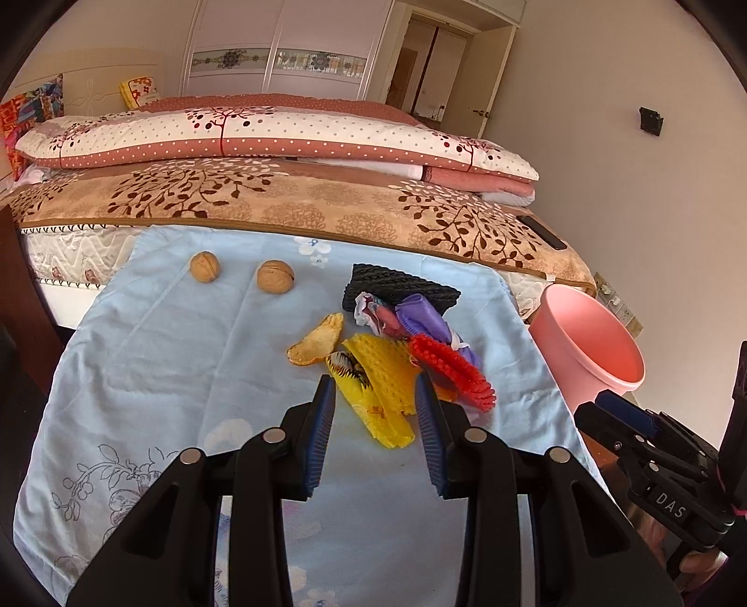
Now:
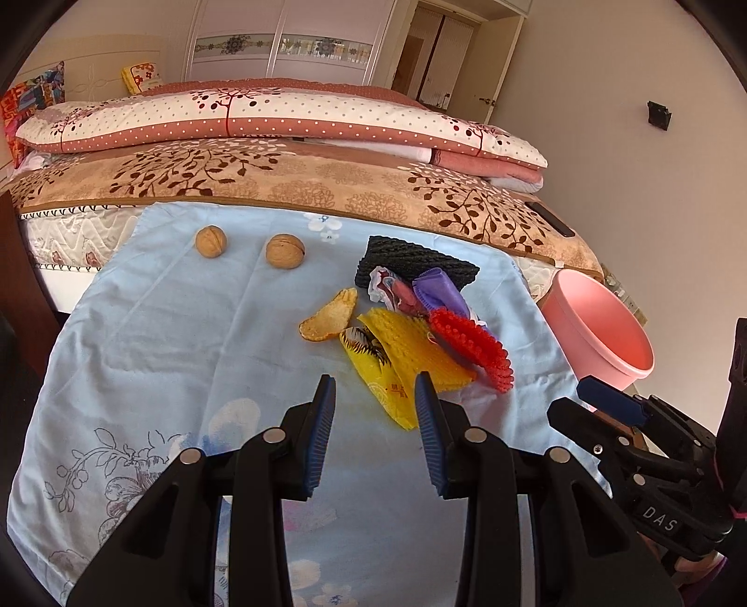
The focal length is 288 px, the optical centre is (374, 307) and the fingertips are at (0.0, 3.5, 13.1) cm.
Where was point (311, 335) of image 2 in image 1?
[299, 360]
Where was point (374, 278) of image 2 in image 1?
[359, 303]
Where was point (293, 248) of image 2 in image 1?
[283, 274]
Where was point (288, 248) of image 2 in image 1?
[277, 274]
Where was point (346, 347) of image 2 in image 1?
[331, 370]
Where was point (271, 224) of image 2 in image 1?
[263, 249]
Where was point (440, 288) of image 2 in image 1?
[422, 313]
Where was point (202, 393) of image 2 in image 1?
[198, 413]
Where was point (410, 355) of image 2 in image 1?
[390, 379]
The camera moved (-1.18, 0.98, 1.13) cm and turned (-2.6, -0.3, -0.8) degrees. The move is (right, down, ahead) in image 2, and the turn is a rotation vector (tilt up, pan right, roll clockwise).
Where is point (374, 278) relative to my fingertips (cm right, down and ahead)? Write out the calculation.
In image 1: (359, 303)
Lens distortion: small
Corrected for the turn = (359, 303) rotated by (2.6, 0.3, 0.8) degrees = (361, 290)
Parallax in x = 361 − 374 = -13 px
Pixels from centre = 361 − 374 = -13 px
Depth = (focal length × move right − pixels from centre × move ahead) / parallax = (288 × (-1.18) − (-13) × 1.13) / (-13) = (-339.84 − (-14.69)) / (-13) = -325.15 / (-13) = 25.0 cm
Right of the camera = (x − centre x) × depth / focal length = (374 − 374) × 25.0 / 288 = 0.0 cm
Down from the camera = (y − centre y) × depth / focal length = (278 − 307) × 25.0 / 288 = -2.5 cm
Offset = (right, down, depth) − fingertips = (0.0, -2.5, 25.0) − (0.0, 3.5, 13.1) = (0.0, -6.0, 11.9) cm
If I closed now, would that point be between the fingertips? no
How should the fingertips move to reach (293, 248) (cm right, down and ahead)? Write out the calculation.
In image 1: (283, 274)
Lens distortion: too large to triangulate
Estimated depth ≈ 26.1 cm
Right of the camera ≈ -7.6 cm
Down from the camera ≈ -5.6 cm
Offset = (right, down, depth) − fingertips = (-7.6, -5.6, 26.1) − (0.0, 3.5, 13.1) = (-7.6, -9.1, 13.0) cm
If I closed now, would that point be between the fingertips? no
